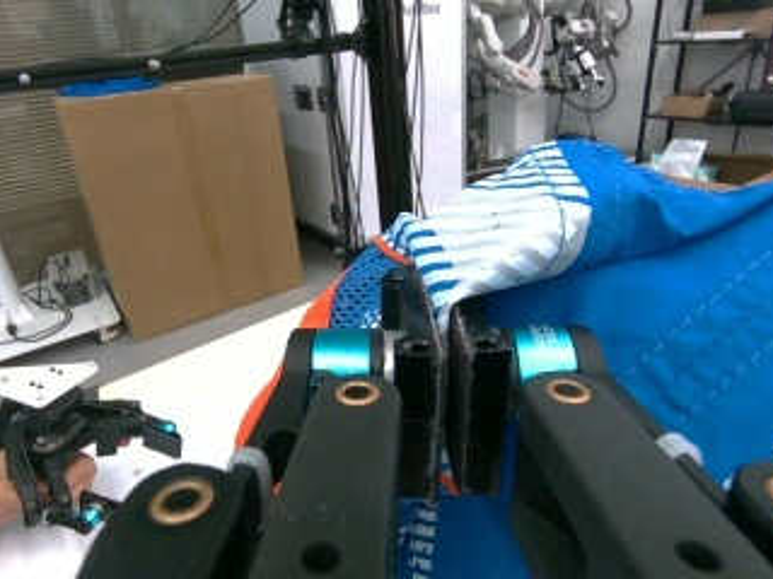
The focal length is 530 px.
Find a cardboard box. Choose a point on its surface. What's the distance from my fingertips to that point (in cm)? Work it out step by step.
Where the fingertips would meet: pixel (416, 319), depth ≈ 11.2 cm
Cardboard box: pixel (175, 191), depth ≈ 192.1 cm
Ahead = object depth − fingertip depth = 192.1 − 11.2 = 180.9 cm
Right of the fingertips ≈ -74.2 cm
Down from the fingertips ≈ -36.2 cm
Straight-line distance = √(ahead² + right² + down²) = √(180.9² + (-74.2)² + (-36.2)²) = 198.8 cm
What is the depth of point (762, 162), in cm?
235.6
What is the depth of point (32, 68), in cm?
100.5
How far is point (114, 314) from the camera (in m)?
2.053
